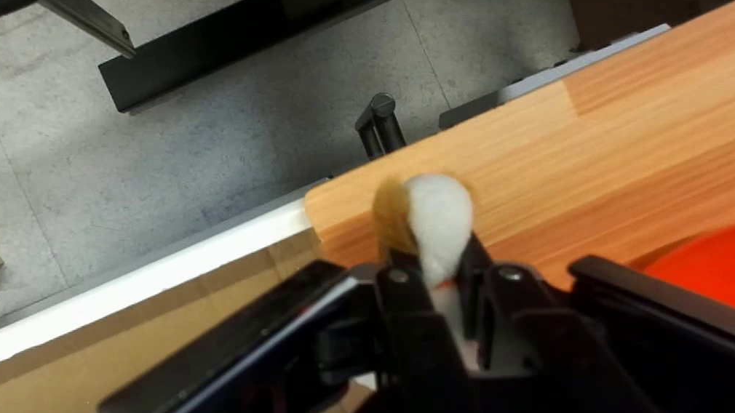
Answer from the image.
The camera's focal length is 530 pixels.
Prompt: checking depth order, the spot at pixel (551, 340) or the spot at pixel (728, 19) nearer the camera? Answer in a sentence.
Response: The spot at pixel (551, 340) is the nearer one.

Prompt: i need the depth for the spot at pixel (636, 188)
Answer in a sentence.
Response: Its depth is about 0.208 m.

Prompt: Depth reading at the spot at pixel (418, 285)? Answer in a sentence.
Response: It's roughly 0.124 m from the lens.

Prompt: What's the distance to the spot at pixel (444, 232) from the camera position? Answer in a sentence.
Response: I'd estimate 0.154 m.

